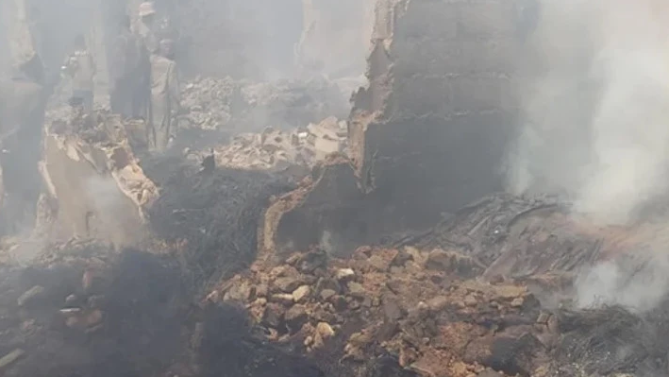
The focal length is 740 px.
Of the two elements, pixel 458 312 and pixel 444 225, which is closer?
pixel 458 312

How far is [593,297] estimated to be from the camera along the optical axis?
8233 millimetres

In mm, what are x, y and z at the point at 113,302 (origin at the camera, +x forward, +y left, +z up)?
(8793, 2659, -1372)

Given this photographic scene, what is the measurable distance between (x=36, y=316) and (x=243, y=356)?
10.5ft

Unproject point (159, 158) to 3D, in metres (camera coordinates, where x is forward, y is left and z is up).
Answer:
(14.00, 3.34, 0.58)

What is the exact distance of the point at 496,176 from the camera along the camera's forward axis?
11.6m

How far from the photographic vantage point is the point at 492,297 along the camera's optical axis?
783cm

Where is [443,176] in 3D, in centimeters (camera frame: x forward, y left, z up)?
(1101, -159, 18)

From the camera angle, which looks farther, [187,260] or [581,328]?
[187,260]

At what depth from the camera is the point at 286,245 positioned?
32.6ft

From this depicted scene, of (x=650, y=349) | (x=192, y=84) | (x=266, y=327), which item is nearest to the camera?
(x=650, y=349)

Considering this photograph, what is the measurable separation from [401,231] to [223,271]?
106 inches

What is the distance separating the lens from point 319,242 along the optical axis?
10200mm

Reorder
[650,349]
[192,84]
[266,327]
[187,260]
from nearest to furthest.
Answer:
[650,349]
[266,327]
[187,260]
[192,84]

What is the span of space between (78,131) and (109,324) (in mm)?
5552

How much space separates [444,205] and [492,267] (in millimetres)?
1909

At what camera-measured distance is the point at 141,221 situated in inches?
450

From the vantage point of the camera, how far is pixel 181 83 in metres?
23.6

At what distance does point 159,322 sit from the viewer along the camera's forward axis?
854 centimetres

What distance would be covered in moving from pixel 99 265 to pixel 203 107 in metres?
11.6

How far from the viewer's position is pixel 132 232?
11673 mm

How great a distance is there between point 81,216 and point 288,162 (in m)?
3.92
